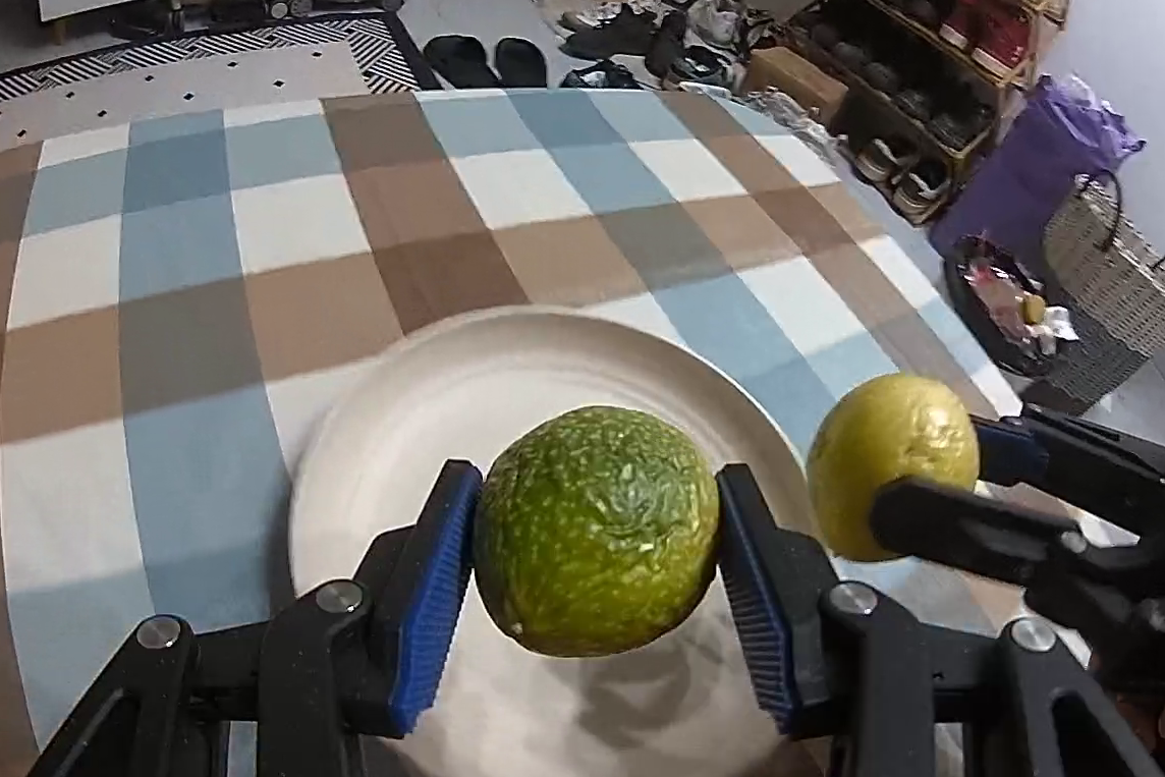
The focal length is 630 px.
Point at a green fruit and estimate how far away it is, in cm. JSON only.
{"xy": [598, 514], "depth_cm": 9.5}
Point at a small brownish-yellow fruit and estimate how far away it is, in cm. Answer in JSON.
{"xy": [892, 428], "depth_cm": 14.6}
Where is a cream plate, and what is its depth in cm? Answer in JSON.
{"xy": [638, 735], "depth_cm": 18.2}
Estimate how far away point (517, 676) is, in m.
0.187
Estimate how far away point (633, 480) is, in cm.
10.1
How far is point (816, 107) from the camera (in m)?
1.423
